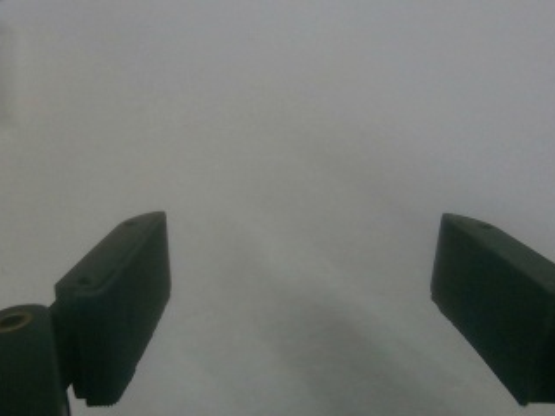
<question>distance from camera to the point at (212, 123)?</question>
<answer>Roughly 18.7 centimeters.</answer>
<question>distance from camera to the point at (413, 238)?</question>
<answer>Roughly 15.8 centimeters.</answer>
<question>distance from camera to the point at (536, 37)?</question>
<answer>Roughly 22.2 centimeters.</answer>
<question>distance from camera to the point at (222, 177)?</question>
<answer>Roughly 17.1 centimeters.</answer>
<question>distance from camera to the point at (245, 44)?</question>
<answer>Roughly 21.7 centimeters.</answer>
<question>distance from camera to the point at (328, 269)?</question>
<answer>Roughly 15.0 centimeters.</answer>
